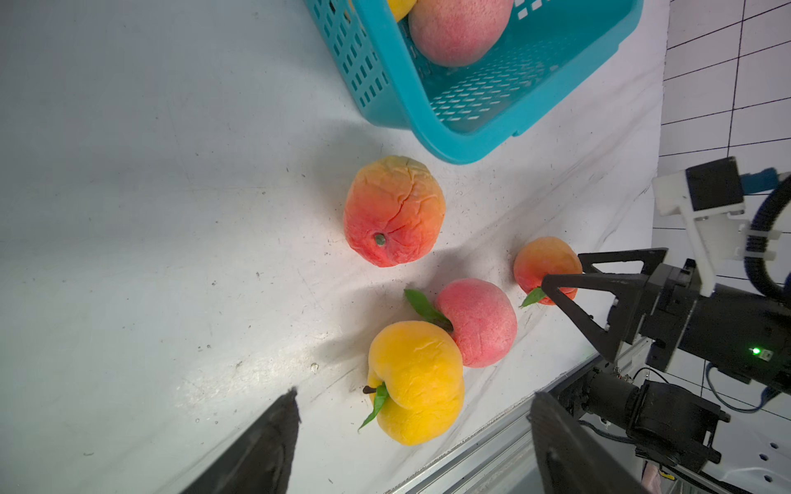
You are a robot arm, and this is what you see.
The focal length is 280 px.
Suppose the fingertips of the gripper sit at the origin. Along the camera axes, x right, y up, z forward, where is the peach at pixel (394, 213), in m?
(-0.006, 0.069, 0.069)

